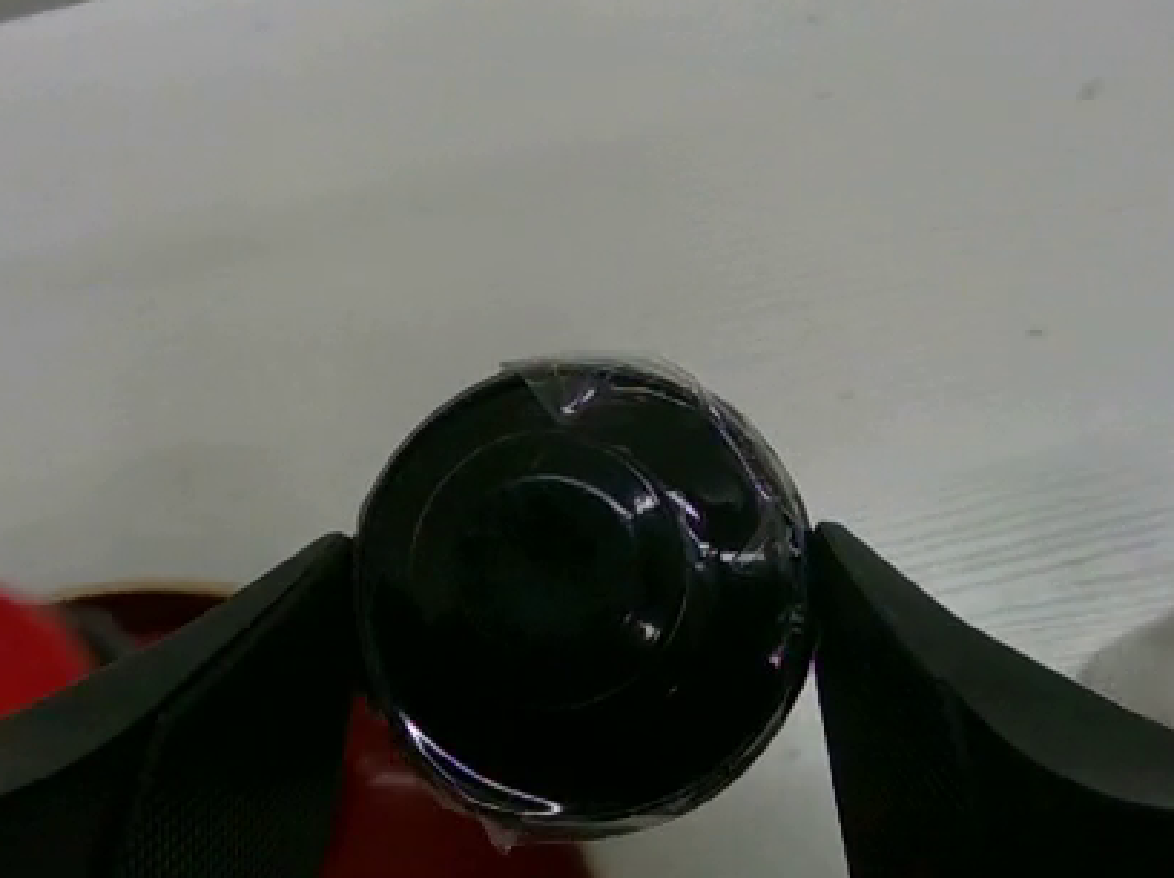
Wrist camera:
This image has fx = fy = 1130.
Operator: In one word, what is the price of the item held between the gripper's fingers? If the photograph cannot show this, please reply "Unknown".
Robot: Unknown
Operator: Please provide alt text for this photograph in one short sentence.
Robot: A gripper holds a glossy black round object with clear plastic film above a pale surface.
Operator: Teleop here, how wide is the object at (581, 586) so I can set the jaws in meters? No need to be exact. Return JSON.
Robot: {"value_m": 0.05}
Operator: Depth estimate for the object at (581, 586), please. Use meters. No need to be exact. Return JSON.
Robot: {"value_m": 0.13}
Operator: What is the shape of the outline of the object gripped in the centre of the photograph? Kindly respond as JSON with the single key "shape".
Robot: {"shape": "circle"}
